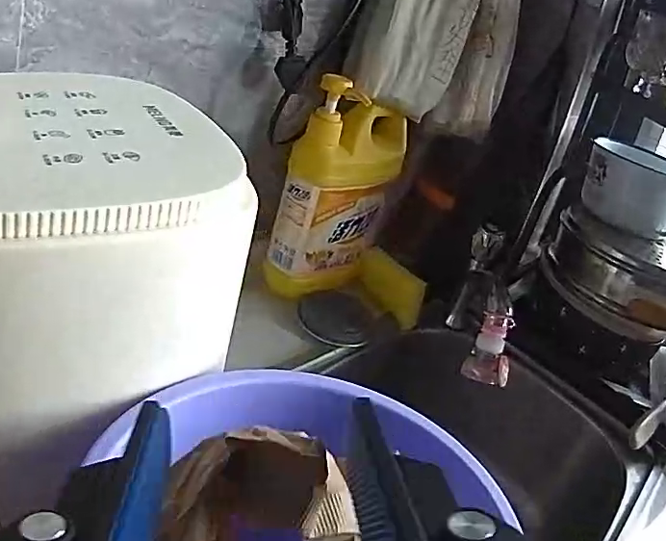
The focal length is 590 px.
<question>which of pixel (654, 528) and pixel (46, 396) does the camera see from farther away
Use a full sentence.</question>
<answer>Comparing how far pixel (654, 528) and pixel (46, 396) are from the camera, the farther is pixel (654, 528).</answer>
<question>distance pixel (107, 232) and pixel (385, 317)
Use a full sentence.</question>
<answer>The distance of pixel (107, 232) from pixel (385, 317) is about 48.2 cm.</answer>
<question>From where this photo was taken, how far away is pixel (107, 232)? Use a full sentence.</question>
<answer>The image puts pixel (107, 232) at a depth of 20.8 cm.</answer>
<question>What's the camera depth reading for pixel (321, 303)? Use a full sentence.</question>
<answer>From the lens, pixel (321, 303) is about 63.8 cm away.</answer>
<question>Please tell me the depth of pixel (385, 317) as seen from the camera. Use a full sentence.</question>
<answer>Relative to the camera, pixel (385, 317) sits at a depth of 66.4 cm.</answer>
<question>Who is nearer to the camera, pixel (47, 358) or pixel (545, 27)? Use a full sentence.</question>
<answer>Of pixel (47, 358) and pixel (545, 27), the shallower in depth is pixel (47, 358).</answer>
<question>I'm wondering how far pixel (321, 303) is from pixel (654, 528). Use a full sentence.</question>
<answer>Pixel (654, 528) and pixel (321, 303) sit about 43.0 cm from each other.</answer>
